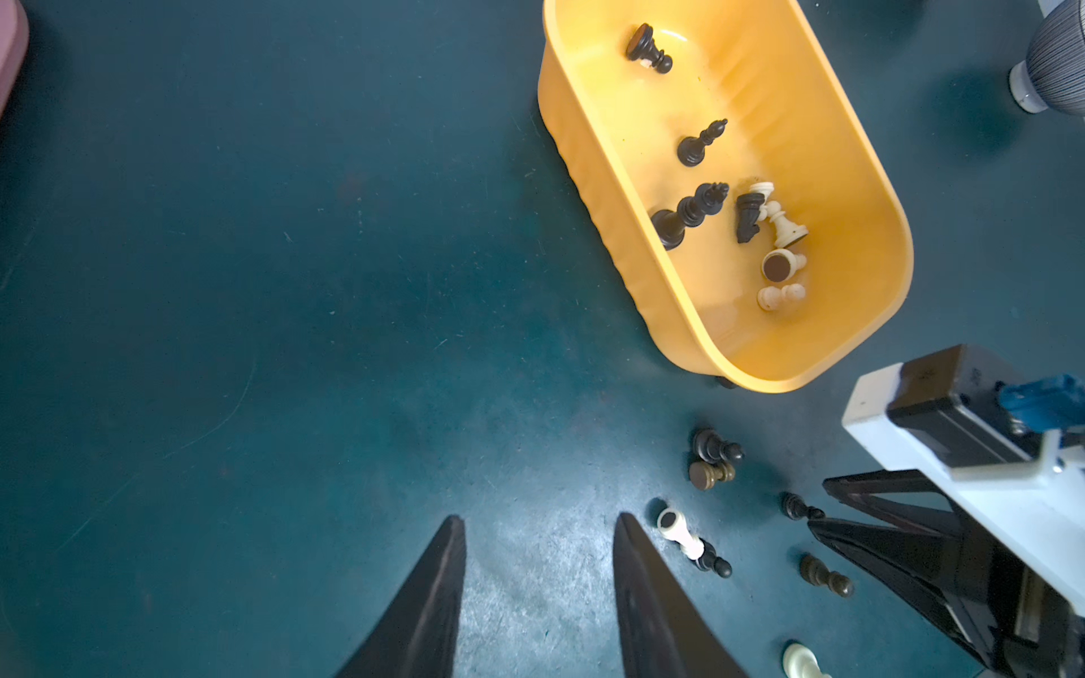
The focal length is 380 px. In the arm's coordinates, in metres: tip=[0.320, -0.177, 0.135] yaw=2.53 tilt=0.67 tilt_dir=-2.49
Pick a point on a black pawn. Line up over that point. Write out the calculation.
Black pawn: at (691, 147)
Spot straight below the gripper: (485, 463)
Offset right in the image ≈ 0.134 m
Offset up in the image ≈ 0.192 m
Image right, in the arm's axes = (cos(yaw), sin(yaw)) = (cos(2.53), sin(2.53)) = (-0.819, 0.574)
Image up, in the arm's axes = (-sin(yaw), cos(yaw)) = (-0.574, -0.819)
Move = offset right * image right + offset up * image up = 0.134 * (-0.819, 0.574) + 0.192 * (-0.574, -0.819) = (-0.220, -0.080) m
New position = tip + move = (0.320, -0.177) + (-0.220, -0.080) = (0.100, -0.257) m
Length of the move = sqrt((-0.220)^2 + (-0.080)^2) = 0.234 m
Lined up already (within 0.02 m)? 0.234 >= 0.02, so no
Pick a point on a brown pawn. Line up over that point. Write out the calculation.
Brown pawn: at (815, 573)
Spot straight below the gripper: (485, 463)
Offset right in the image ≈ 0.212 m
Offset up in the image ≈ -0.071 m
Image right, in the arm's axes = (cos(yaw), sin(yaw)) = (cos(2.53), sin(2.53)) = (-0.819, 0.574)
Image up, in the arm's axes = (-sin(yaw), cos(yaw)) = (-0.574, -0.819)
Move = offset right * image right + offset up * image up = 0.212 * (-0.819, 0.574) + (-0.071) * (-0.574, -0.819) = (-0.133, 0.180) m
New position = tip + move = (0.320, -0.177) + (-0.133, 0.180) = (0.187, 0.003) m
Length of the move = sqrt((-0.133)^2 + 0.180^2) = 0.224 m
Lined up already (within 0.02 m)? 0.224 >= 0.02, so no
